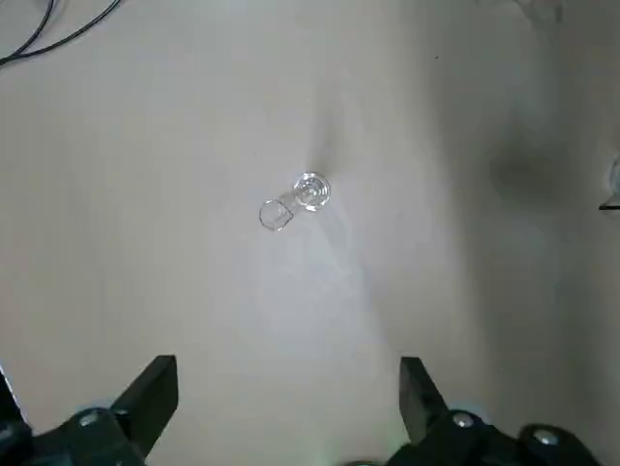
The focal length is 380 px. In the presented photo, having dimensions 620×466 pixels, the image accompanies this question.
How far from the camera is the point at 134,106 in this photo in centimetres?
61.7

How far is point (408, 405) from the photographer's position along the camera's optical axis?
0.421ft

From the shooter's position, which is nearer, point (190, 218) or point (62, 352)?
point (190, 218)

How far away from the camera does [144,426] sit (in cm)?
11.3

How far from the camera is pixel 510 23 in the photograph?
0.52 m

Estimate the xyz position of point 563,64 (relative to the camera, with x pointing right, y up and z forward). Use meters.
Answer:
(0.347, 0.230, 0.516)

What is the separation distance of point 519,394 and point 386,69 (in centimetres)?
56.2

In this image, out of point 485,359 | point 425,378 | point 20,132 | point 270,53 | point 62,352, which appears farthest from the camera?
point 62,352

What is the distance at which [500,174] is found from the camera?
55.6cm

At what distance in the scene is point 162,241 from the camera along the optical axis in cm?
65.8

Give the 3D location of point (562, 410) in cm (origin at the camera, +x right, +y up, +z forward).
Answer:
(41.7, -29.3, 61.3)

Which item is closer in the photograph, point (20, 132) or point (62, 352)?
point (20, 132)

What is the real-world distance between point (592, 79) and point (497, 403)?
0.52 meters

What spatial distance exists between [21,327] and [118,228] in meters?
0.31

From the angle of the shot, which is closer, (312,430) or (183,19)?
(183,19)

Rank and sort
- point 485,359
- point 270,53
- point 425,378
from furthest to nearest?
point 485,359
point 270,53
point 425,378

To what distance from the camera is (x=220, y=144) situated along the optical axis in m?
0.61

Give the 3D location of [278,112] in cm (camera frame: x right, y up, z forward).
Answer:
(-4.8, 18.5, 58.5)

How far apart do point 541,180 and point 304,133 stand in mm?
357

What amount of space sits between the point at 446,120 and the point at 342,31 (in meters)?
0.20

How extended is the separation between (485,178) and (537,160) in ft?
0.24

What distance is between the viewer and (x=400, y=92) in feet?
1.82

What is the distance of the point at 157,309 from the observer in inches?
27.07
